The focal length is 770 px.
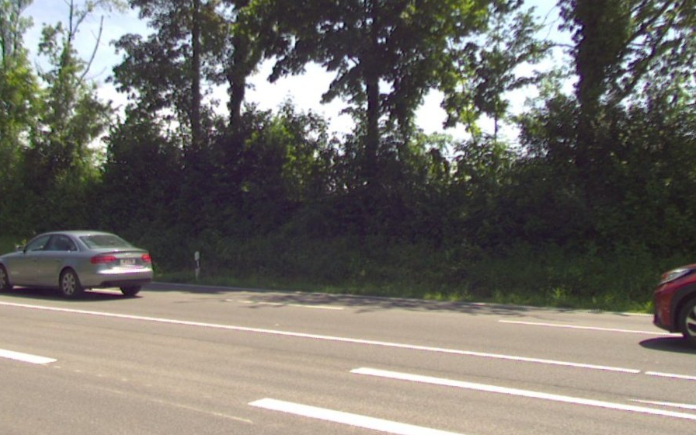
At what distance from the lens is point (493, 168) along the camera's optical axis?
23.3 metres

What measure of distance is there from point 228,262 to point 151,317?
12710 millimetres

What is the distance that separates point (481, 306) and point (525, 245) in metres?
4.64

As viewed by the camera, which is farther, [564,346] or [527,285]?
[527,285]

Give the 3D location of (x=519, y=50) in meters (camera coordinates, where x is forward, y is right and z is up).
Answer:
(24.03, 5.11, 4.90)

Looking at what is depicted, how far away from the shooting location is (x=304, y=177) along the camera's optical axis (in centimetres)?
2719

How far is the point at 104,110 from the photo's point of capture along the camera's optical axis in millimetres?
33190

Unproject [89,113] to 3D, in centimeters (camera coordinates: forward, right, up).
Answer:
(3228, -1107, 436)

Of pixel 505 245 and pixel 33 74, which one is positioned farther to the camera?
pixel 33 74

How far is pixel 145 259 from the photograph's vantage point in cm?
1478

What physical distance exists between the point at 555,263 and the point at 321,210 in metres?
7.81

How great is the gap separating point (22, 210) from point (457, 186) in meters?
21.9

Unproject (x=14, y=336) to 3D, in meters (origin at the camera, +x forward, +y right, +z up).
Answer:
(10.51, -4.70, -1.64)

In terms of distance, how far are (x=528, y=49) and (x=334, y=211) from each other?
24.7ft

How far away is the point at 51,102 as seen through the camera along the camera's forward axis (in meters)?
34.1

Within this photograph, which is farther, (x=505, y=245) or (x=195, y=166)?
(x=195, y=166)

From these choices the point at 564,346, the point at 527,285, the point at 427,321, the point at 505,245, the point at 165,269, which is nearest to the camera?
the point at 564,346

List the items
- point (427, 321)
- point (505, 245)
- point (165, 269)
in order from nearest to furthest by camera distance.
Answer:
point (427, 321), point (165, 269), point (505, 245)

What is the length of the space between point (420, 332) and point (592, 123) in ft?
39.6

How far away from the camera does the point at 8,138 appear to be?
3880cm

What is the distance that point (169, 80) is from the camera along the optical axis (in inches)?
1073

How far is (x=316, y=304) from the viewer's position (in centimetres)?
1674

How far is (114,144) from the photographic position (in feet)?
107
